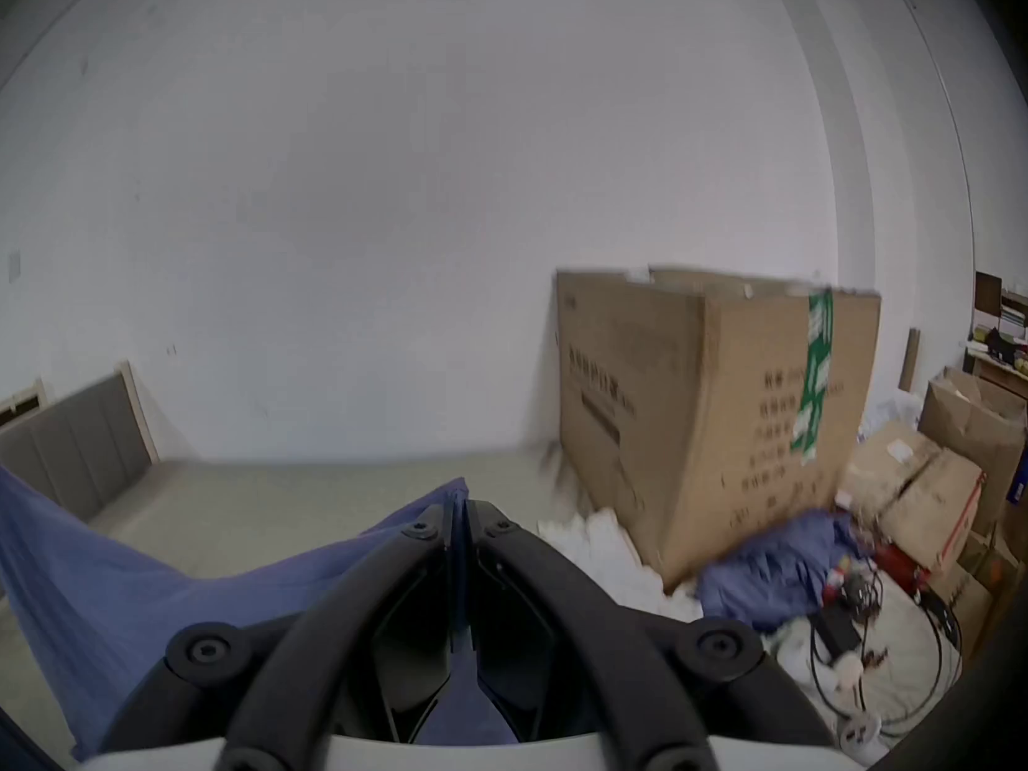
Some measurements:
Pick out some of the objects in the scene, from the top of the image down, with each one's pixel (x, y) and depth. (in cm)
1. large cardboard box: [711, 411], 36.9 cm
2. white cloth: [596, 544], 53.3 cm

